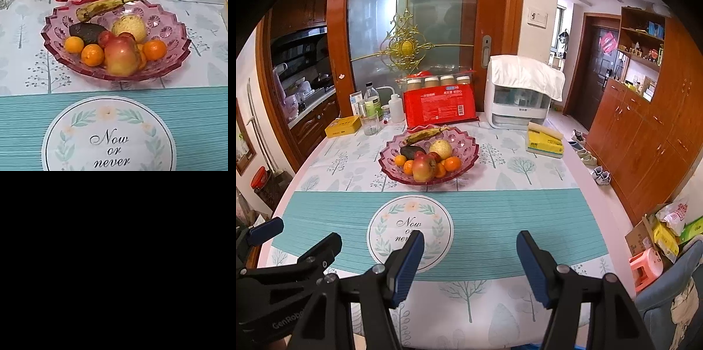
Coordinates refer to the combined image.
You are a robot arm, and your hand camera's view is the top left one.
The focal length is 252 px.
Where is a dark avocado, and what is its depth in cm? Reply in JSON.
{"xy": [85, 32], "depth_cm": 45.4}
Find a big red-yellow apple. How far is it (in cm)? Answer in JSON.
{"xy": [122, 58], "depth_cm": 38.1}
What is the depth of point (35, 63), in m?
0.487
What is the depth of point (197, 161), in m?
0.349
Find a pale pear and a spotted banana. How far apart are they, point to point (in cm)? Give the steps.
Pale pear: pixel (130, 28), depth: about 44.8 cm
Spotted banana: pixel (103, 7), depth: about 49.3 cm
Offset across the image: about 7.3 cm
Depth offset = 49.3 - 44.8 = 4.5 cm
Total distance = sqrt(offset across the image^2 + depth offset^2) = sqrt(7.3^2 + 4.5^2) = 8.6 cm
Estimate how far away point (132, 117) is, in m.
0.404
